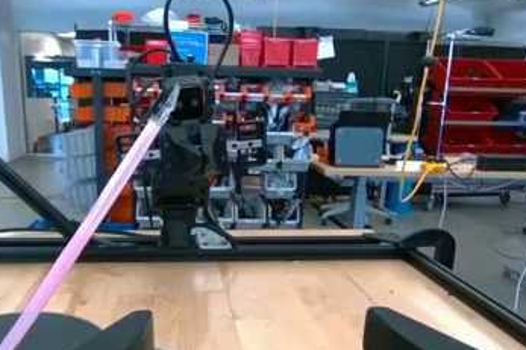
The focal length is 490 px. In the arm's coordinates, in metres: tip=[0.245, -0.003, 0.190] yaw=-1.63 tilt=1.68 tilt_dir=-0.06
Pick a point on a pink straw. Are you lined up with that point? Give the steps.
Pink straw: pixel (72, 253)
Spot straight below the gripper: below the image
Gap right in the image ≈ -0.073 m
Gap up in the image ≈ 0.109 m
Image right, in the arm's axes = (cos(yaw), sin(yaw)) = (cos(-1.63), sin(-1.63)) = (-0.059, -0.998)
Image up, in the arm's axes = (-sin(yaw), cos(yaw)) = (0.998, -0.059)
Move = gap right * image right + gap up * image up = -0.073 * (-0.059, -0.998) + 0.109 * (0.998, -0.059) = (0.113, 0.066) m
Target = tip + move = (0.245, -0.003) + (0.113, 0.066) = (0.358, 0.063) m
Length of the move = sqrt(0.113^2 + 0.066^2) = 0.131 m
Lined up (within 0.02 m)? 0.131 >= 0.02, so no
